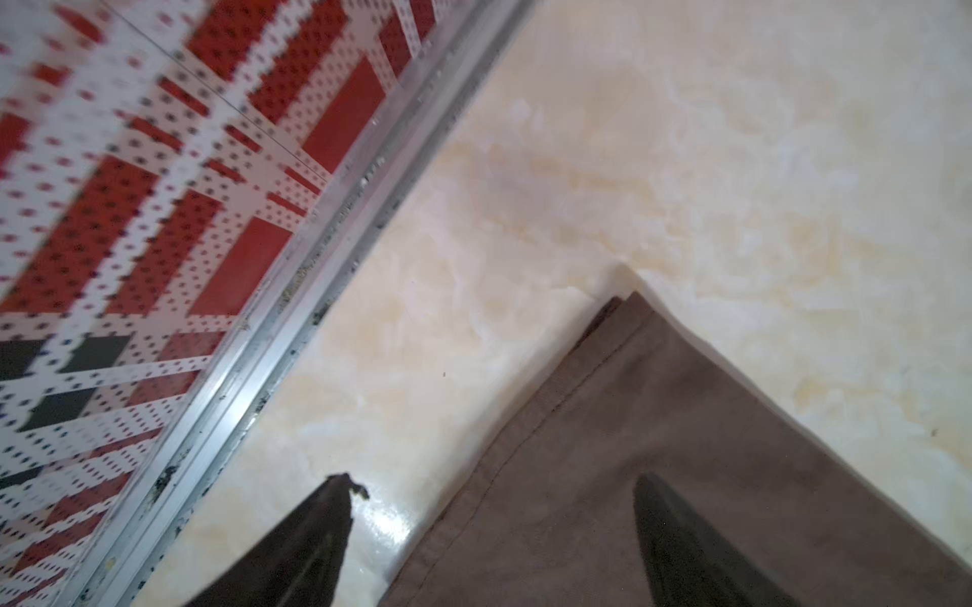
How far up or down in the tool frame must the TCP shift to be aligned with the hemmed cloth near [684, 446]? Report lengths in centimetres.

6.5 centimeters down.

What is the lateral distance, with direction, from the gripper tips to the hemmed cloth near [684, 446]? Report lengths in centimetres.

10.7 centimeters to the right.

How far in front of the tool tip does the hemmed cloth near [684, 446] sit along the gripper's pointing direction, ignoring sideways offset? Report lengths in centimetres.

7.2 centimeters.

